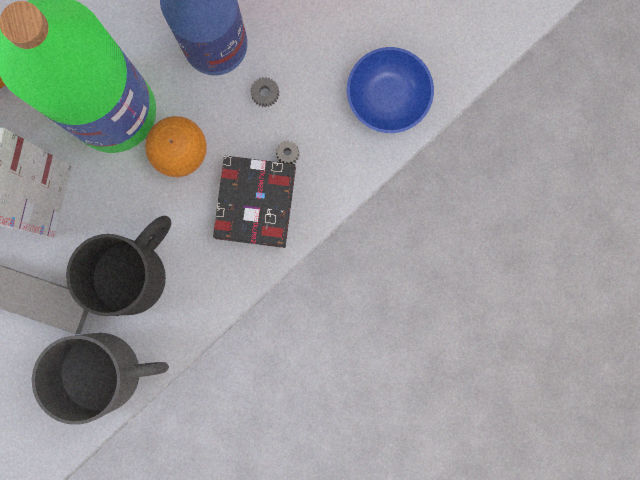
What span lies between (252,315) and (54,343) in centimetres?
84.1

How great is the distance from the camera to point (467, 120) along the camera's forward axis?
5.741 feet

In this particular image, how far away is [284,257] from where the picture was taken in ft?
3.271

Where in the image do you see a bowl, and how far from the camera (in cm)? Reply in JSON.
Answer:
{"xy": [390, 90], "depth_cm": 100.4}

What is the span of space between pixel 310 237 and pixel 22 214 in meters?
0.280

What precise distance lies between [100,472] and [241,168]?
36.27 inches

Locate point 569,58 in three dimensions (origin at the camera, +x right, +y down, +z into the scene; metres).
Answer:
(0.439, -0.320, 1.757)

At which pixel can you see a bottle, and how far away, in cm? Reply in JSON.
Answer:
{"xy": [74, 73], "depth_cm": 75.2}

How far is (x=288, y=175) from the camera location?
0.973 meters

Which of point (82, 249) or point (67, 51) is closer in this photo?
point (67, 51)

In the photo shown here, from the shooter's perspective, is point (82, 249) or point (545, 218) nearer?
point (82, 249)

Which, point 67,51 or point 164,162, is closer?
point 67,51

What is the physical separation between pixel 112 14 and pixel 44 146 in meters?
0.151

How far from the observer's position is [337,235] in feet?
5.696

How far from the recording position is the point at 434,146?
68.77 inches

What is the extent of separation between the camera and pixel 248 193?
972 millimetres

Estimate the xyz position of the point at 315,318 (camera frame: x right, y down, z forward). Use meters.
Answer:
(-0.008, 0.136, 1.726)

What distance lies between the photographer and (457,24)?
1.013 m

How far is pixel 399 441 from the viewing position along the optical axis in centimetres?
171.3
